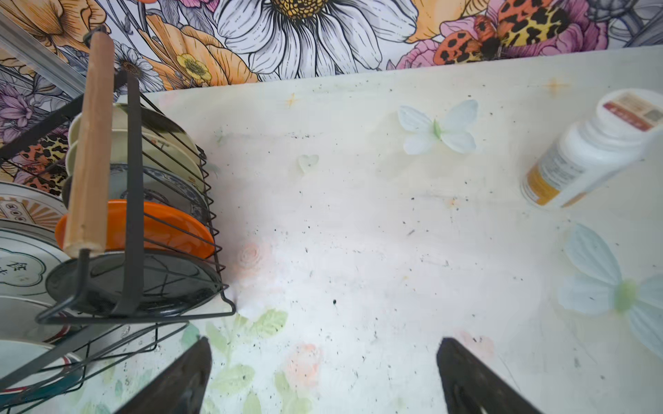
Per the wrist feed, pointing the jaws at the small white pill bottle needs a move up.
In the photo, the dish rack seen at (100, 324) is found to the left of the gripper.
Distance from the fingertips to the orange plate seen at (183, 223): 236 mm.
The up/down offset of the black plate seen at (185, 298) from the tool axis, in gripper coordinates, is 129 mm down.
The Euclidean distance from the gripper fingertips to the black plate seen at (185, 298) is 271 mm.
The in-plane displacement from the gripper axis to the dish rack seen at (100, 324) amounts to 151 mm left and 42 mm down.
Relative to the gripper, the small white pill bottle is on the right.
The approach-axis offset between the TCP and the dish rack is 51 mm.
